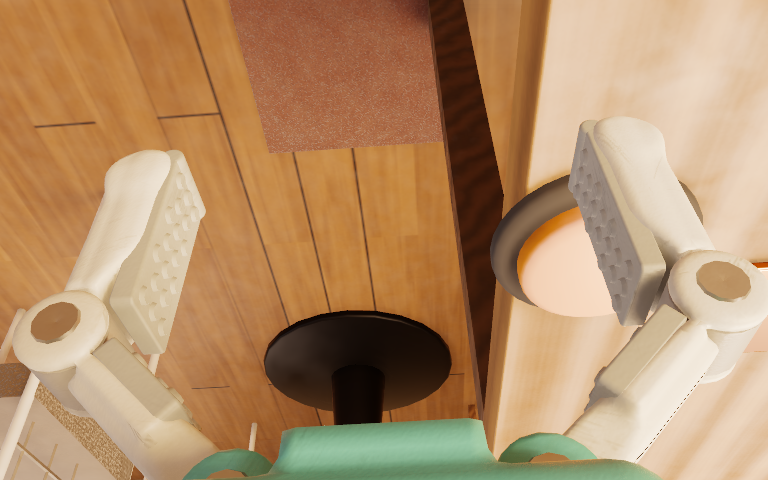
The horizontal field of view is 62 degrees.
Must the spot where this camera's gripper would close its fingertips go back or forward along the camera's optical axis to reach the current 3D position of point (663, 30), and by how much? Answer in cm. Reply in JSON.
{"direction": "forward", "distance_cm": 13.3}

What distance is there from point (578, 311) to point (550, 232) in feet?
0.210

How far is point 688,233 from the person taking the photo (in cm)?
9.3

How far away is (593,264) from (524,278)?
35mm

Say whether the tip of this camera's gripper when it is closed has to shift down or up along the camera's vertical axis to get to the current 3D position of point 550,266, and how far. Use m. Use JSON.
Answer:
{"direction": "down", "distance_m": 0.028}

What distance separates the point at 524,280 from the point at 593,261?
0.036m

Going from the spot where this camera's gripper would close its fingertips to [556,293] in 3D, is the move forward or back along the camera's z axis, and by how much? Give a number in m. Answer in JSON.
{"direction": "forward", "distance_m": 0.221}

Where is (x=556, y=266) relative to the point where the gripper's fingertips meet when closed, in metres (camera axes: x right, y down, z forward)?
(0.087, 0.028, 0.204)

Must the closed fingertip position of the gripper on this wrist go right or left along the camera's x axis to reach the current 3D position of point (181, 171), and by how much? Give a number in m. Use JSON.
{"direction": "left", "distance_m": 0.036}

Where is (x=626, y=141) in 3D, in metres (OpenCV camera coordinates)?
(0.040, -0.016, 0.105)

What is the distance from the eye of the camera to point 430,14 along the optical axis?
108.4 centimetres

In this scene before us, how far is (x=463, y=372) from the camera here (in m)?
2.103

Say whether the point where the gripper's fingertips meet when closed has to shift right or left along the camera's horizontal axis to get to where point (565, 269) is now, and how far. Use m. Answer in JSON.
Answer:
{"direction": "right", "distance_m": 0.092}

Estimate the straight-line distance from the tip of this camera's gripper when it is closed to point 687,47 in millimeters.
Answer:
196

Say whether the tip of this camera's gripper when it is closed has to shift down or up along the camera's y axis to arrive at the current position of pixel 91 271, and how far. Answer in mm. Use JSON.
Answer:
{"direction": "down", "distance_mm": 19}

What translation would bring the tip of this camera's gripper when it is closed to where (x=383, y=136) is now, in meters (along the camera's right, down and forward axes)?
(-0.001, -0.205, 1.234)

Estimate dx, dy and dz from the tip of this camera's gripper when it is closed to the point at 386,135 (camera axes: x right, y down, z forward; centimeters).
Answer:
(0.6, -20.6, 123.3)

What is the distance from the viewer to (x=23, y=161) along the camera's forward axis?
4.587 feet

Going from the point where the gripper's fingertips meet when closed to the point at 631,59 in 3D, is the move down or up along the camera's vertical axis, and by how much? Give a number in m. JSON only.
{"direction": "up", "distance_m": 0.060}

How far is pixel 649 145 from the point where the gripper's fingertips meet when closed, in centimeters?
4.6
